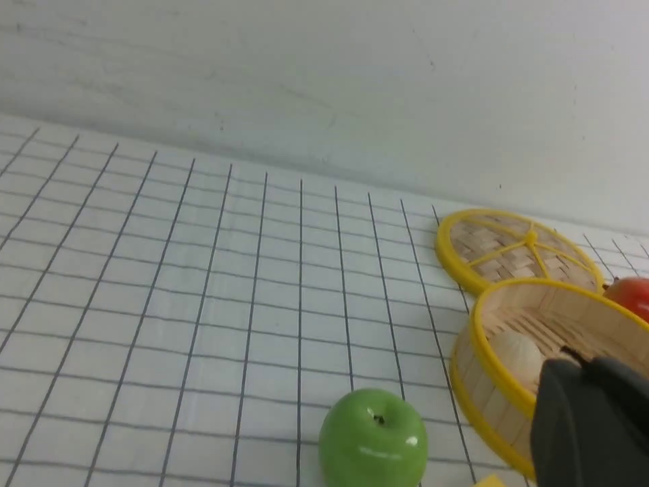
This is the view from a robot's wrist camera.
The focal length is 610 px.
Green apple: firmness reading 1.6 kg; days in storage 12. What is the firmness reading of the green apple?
1.6 kg
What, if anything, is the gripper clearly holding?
Nothing is clearly being held.
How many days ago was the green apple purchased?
The photo cannot show when the apple was purchased.
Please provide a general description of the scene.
The scene shows a white surface marked with a grid of dark lines, with a pale wall behind it. A green apple rests near the bottom of the view, and a round, yellow-rimmed container stands to the right with a pale, rounded item inside. A round woven piece with a yellow rim and a partly visible red object are located farther back on the right.
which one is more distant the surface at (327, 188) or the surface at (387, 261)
the surface at (327, 188)
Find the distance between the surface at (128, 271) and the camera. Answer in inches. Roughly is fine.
24 inches
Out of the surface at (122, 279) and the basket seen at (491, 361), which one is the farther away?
the surface at (122, 279)
